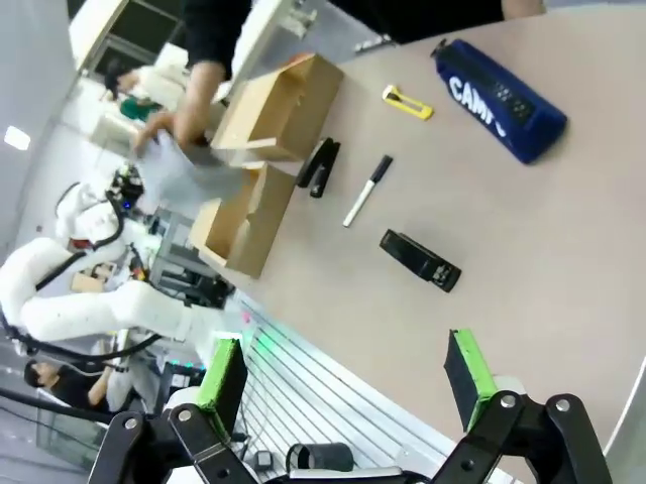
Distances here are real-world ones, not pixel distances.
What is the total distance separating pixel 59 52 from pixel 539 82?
5089 millimetres

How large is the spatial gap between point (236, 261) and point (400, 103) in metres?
0.45

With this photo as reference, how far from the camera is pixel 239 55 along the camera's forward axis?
1.85 metres

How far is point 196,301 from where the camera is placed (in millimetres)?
2673

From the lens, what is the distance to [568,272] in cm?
31.3

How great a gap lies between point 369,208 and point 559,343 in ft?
1.19

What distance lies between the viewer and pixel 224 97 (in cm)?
178.4

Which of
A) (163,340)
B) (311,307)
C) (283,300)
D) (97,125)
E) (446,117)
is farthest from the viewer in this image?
(97,125)

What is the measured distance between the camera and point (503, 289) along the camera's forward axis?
14.52 inches

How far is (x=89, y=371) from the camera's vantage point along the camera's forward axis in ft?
7.73

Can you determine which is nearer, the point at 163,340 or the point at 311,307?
the point at 311,307

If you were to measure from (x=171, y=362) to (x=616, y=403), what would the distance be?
2.64m

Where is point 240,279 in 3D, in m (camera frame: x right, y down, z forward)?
(-0.199, 0.070, 0.873)

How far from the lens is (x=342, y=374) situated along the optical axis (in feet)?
2.38

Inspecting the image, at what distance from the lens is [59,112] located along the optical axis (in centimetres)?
461.4

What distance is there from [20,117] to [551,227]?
483.3cm

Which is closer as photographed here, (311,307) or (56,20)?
(311,307)

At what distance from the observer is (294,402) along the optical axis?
0.80 meters

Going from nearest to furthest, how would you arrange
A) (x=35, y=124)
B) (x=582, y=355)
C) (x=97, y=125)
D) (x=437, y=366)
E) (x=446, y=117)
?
(x=582, y=355) → (x=437, y=366) → (x=446, y=117) → (x=35, y=124) → (x=97, y=125)

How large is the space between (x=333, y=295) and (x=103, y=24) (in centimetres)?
645.2

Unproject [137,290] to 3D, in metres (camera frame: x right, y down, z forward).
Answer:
(-0.481, 0.104, 0.873)

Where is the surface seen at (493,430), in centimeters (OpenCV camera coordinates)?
(4.5, 4.7, 8.2)

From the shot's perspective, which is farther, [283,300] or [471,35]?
[283,300]
